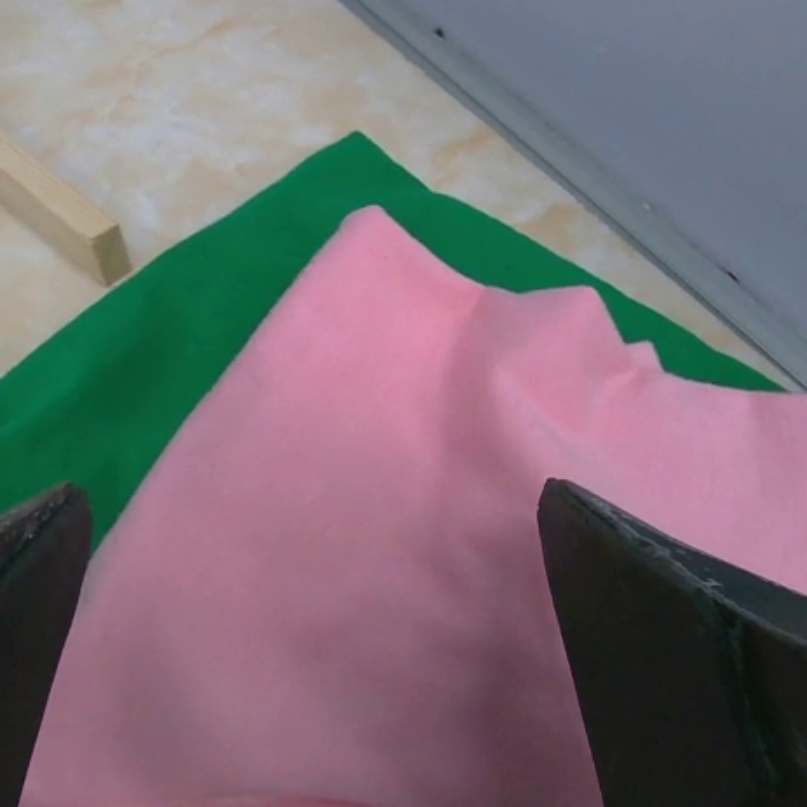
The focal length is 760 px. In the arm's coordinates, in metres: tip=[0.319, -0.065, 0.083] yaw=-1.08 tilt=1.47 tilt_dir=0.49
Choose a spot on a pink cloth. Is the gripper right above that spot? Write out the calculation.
Pink cloth: at (466, 492)
Where the gripper would land: (316, 550)
Gap right in the picture ≈ 0.035 m
Gap up in the picture ≈ 0.012 m
Picture right, in the arm's axes = (cos(yaw), sin(yaw)) = (cos(-1.08), sin(-1.08)) = (0.471, -0.882)
Picture up, in the arm's axes = (-sin(yaw), cos(yaw)) = (0.882, 0.471)
Move = gap right × picture right + gap up × picture up = 0.035 × (0.471, -0.882) + 0.012 × (0.882, 0.471) = (0.027, -0.025) m
New position = tip + move = (0.319, -0.065) + (0.027, -0.025) = (0.346, -0.090) m
Distance to move = √(0.027² + (-0.025)²) = 0.037 m
Lined up (within 0.02 m)? 0.037 ≥ 0.02, so no
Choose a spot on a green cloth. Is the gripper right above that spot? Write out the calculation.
Green cloth: at (117, 372)
Where the gripper would land: (316, 550)
Gap right in the picture ≈ -0.060 m
Gap up in the picture ≈ 0.062 m
Picture right, in the arm's axes = (cos(yaw), sin(yaw)) = (cos(-1.08), sin(-1.08)) = (0.471, -0.882)
Picture up, in the arm's axes = (-sin(yaw), cos(yaw)) = (0.882, 0.471)
Move = gap right × picture right + gap up × picture up = -0.060 × (0.471, -0.882) + 0.062 × (0.882, 0.471) = (0.026, 0.082) m
New position = tip + move = (0.319, -0.065) + (0.026, 0.082) = (0.345, 0.017) m
Distance to move = √(0.026² + 0.082²) = 0.086 m
Lined up (within 0.02 m)? 0.086 ≥ 0.02, so no
